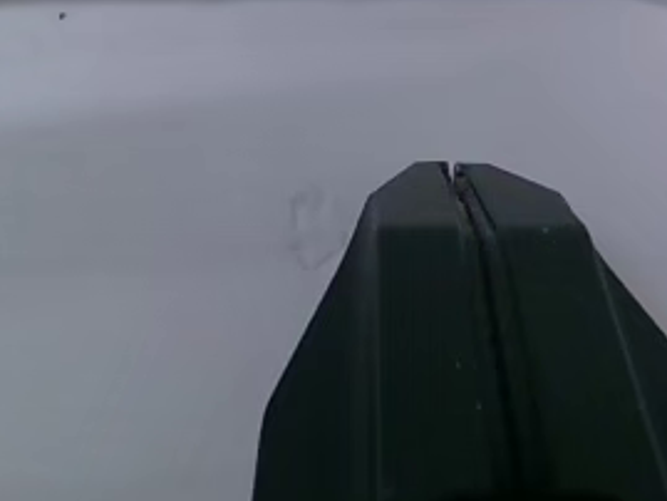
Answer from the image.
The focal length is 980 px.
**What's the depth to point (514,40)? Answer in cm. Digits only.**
11.4

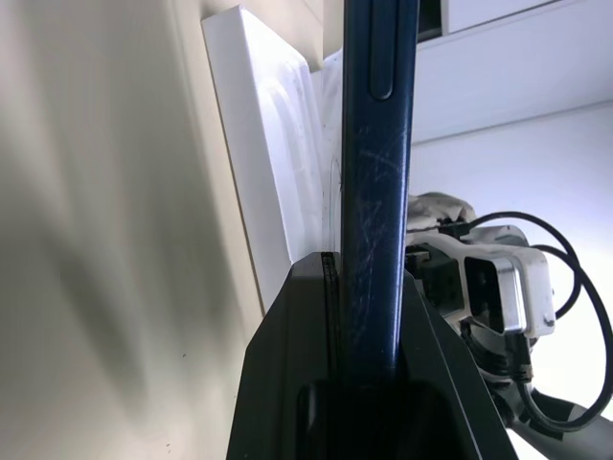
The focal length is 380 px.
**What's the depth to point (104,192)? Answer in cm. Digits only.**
12.5

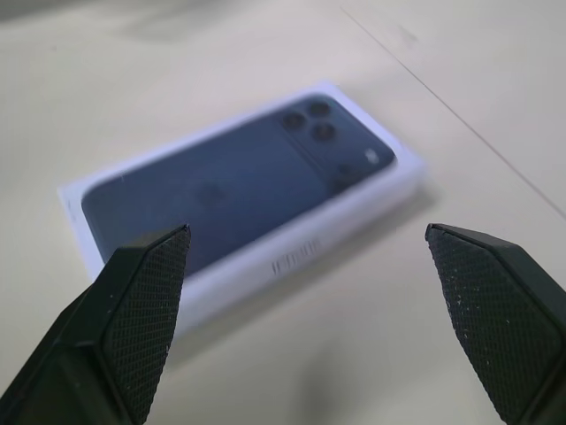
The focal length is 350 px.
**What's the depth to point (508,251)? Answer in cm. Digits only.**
7.3

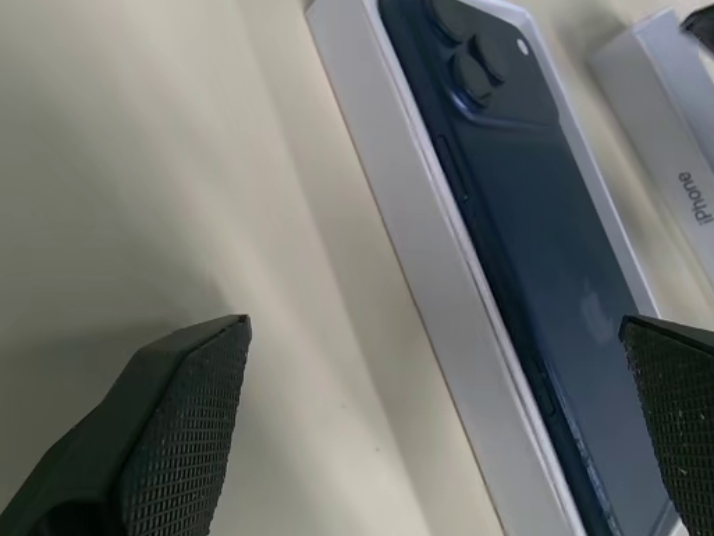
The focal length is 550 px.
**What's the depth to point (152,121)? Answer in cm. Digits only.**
12.1

